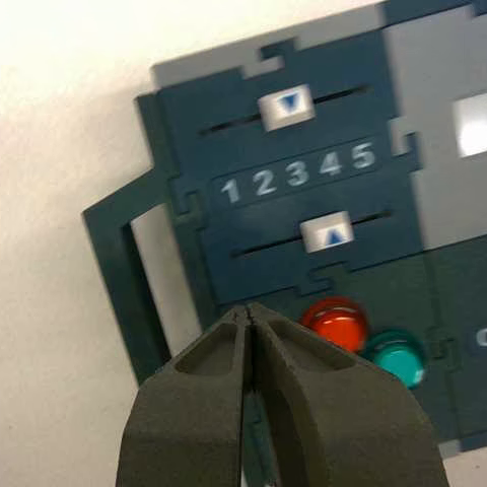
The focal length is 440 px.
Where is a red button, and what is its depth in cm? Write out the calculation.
Location: (335, 319)
Endpoints: (313, 305), (366, 335)
Size in the image = √((366 − 313)² + (335 − 305)²) = 61 px
True size ≈ 2.8 cm
Depth = focal length × true size / size in the image = 440 × 2.8 / 61 = 20.2 cm
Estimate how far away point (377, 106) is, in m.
0.194
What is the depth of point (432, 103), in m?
0.193
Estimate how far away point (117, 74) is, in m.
0.271
